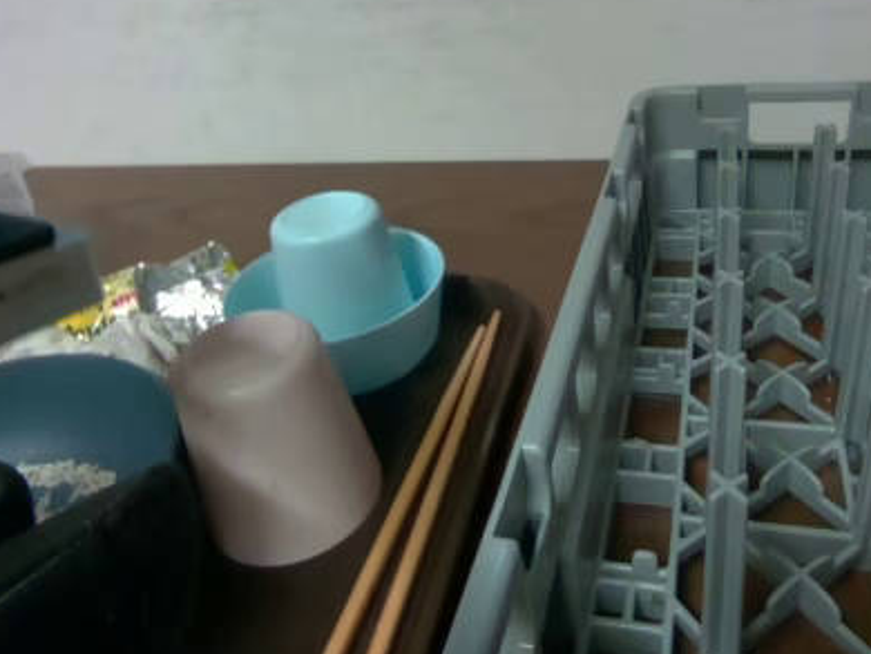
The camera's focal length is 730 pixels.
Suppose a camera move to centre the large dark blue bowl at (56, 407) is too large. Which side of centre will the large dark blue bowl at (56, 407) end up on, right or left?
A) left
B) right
B
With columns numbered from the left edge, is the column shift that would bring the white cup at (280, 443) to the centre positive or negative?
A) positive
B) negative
A
